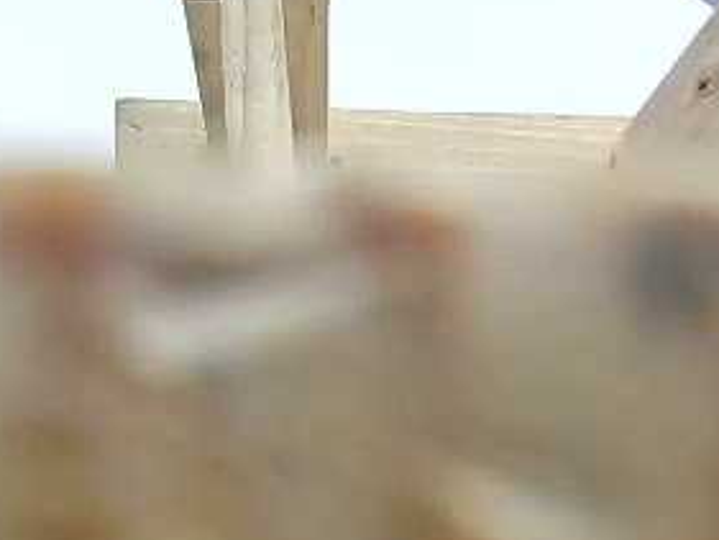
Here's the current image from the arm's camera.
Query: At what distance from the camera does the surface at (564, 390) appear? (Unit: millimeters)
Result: 65 millimeters
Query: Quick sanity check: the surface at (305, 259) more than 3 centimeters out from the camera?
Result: yes
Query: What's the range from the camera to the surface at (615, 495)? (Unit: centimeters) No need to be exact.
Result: 6 centimeters
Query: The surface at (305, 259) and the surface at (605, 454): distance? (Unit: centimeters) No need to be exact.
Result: 3 centimeters
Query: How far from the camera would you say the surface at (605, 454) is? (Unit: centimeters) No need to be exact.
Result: 6 centimeters
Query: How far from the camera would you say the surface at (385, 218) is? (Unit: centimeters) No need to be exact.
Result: 7 centimeters
